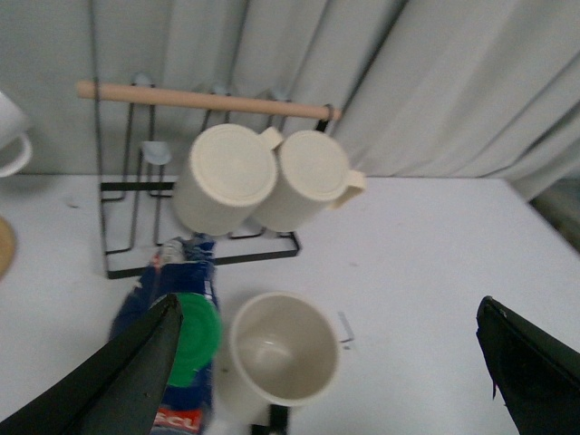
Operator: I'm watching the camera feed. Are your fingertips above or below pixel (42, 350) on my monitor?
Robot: above
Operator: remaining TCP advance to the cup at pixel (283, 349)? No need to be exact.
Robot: around 18 cm
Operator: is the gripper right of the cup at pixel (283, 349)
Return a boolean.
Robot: true
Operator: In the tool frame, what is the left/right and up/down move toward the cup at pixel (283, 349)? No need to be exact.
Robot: 2 cm left, 22 cm down
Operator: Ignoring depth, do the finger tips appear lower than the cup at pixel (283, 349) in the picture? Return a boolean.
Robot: false
